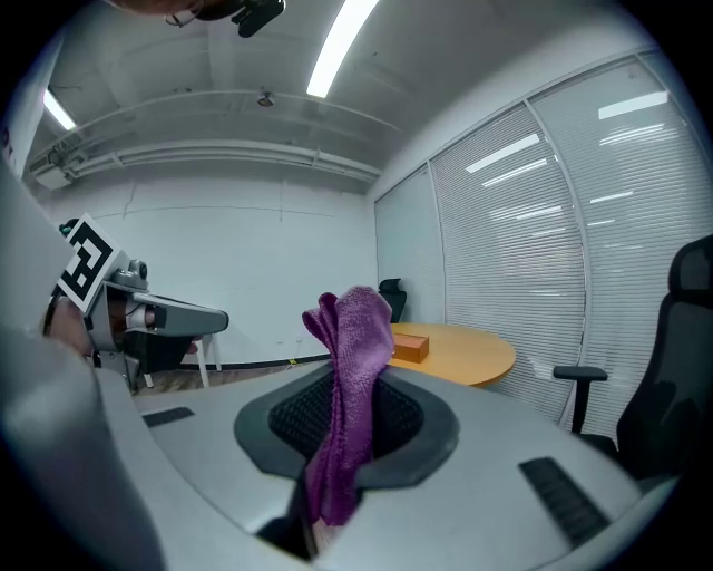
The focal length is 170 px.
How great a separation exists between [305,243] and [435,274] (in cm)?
176.0

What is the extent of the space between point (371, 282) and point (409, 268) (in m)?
0.850

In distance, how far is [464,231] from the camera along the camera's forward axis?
1298 mm

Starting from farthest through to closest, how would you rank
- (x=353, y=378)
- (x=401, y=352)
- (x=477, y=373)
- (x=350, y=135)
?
(x=350, y=135) > (x=401, y=352) > (x=477, y=373) > (x=353, y=378)

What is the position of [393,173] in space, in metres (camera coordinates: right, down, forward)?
(0.549, -1.510, 2.095)

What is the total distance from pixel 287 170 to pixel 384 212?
1.656m

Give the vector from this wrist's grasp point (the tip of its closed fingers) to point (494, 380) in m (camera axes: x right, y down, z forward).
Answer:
(0.510, 0.306, 0.345)

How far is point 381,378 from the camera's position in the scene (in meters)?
0.076

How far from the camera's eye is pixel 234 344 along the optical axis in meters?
1.918

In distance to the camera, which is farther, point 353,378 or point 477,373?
point 477,373

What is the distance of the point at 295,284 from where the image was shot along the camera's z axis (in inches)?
90.32

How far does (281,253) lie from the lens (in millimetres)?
2219

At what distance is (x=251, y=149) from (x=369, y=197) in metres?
1.913

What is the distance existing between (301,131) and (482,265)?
3.105 metres

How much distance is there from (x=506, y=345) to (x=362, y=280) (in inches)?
84.95

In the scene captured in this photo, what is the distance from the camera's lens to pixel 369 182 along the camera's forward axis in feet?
8.533

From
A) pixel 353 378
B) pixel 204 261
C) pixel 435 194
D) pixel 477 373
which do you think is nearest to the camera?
pixel 353 378

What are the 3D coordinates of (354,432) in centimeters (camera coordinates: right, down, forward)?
(0.0, 7.9, 7.1)

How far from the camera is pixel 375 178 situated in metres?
2.483

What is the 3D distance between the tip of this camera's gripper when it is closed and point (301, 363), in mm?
2588

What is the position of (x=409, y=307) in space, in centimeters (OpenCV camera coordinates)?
(65.4, 30.8, 194.3)

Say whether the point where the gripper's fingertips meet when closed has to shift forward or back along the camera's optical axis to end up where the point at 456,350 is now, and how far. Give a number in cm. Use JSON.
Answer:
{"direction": "forward", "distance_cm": 64.1}

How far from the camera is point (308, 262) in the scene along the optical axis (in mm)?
2367

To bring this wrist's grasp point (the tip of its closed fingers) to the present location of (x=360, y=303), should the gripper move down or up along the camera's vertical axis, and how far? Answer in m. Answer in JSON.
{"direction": "up", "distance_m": 0.040}

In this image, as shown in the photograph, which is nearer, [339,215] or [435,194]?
[435,194]

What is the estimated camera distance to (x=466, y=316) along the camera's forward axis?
128.7cm

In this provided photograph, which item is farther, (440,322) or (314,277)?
(314,277)
